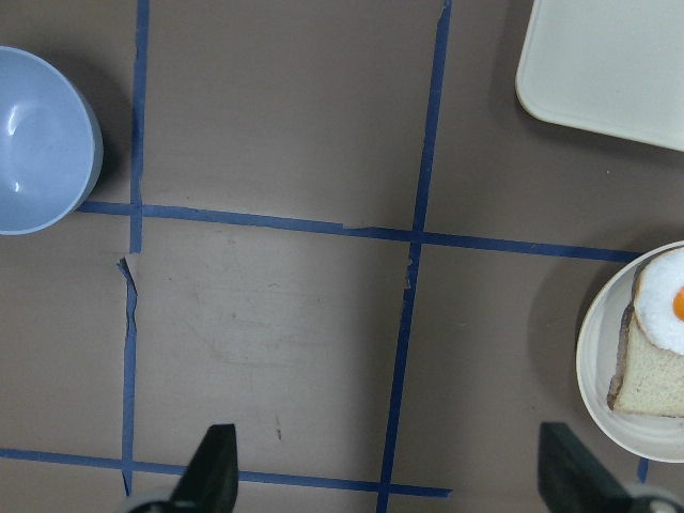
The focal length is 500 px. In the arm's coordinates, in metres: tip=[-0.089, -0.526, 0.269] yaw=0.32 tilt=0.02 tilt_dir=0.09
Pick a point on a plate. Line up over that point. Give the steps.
Plate: pixel (649, 437)
Going straight down, the gripper lands at: (356, 287)
Offset right in the picture ≈ 0.261 m
Offset up in the picture ≈ -0.141 m
Picture right, in the arm's axes = (cos(yaw), sin(yaw)) = (cos(0.32), sin(0.32)) = (0.949, 0.315)
Picture up, in the arm's axes = (-sin(yaw), cos(yaw)) = (-0.315, 0.949)
Move = offset right × picture right + offset up × picture up = 0.261 × (0.949, 0.315) + (-0.141) × (-0.315, 0.949) = (0.292, -0.052) m
Target = tip + move = (-0.089, -0.526) + (0.292, -0.052) = (0.203, -0.578) m
Length of the move = √(0.292² + (-0.052)²) = 0.297 m
Lined up to begin with (within 0.02 m)? 0.297 ≥ 0.02, so no
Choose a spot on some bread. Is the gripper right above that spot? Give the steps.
Bread: pixel (647, 384)
Going straight down, the gripper lands at: (356, 287)
Offset right in the picture ≈ 0.250 m
Offset up in the picture ≈ -0.087 m
Picture right, in the arm's axes = (cos(yaw), sin(yaw)) = (cos(0.32), sin(0.32)) = (0.949, 0.315)
Picture up, in the arm's axes = (-sin(yaw), cos(yaw)) = (-0.315, 0.949)
Move = offset right × picture right + offset up × picture up = 0.250 × (0.949, 0.315) + (-0.087) × (-0.315, 0.949) = (0.265, -0.004) m
Target = tip + move = (-0.089, -0.526) + (0.265, -0.004) = (0.176, -0.530) m
Length of the move = √(0.265² + (-0.004)²) = 0.265 m
Lined up (within 0.02 m)? 0.265 ≥ 0.02, so no
